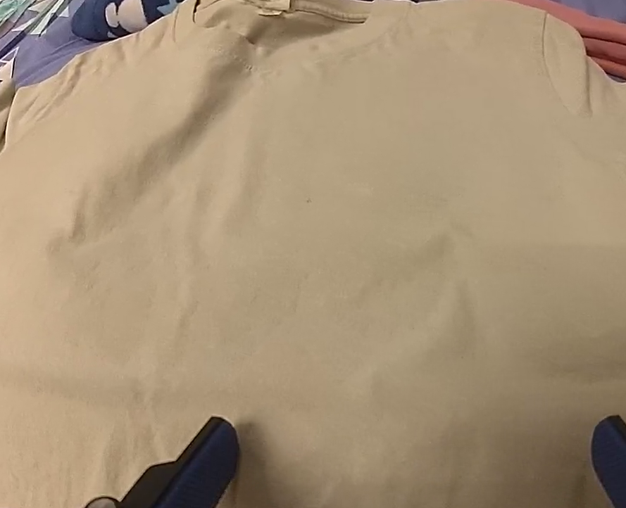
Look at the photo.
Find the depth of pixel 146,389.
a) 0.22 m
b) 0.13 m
b
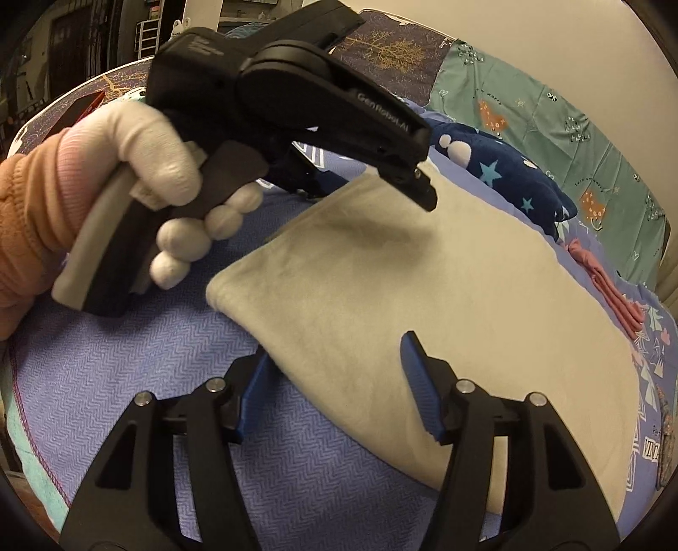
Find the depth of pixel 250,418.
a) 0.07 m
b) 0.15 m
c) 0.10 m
a
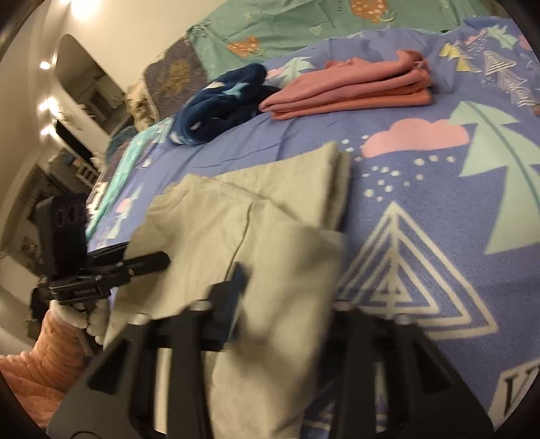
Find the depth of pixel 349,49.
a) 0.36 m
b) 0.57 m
a
